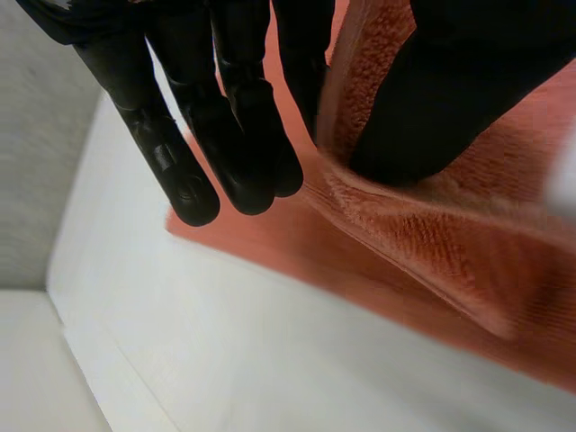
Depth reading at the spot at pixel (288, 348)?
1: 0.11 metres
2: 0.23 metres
2
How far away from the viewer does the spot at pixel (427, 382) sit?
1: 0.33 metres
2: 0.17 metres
2
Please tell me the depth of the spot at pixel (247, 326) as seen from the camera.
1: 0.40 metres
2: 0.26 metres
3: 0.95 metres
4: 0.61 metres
2
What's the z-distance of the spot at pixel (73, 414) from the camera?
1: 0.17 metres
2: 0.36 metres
2
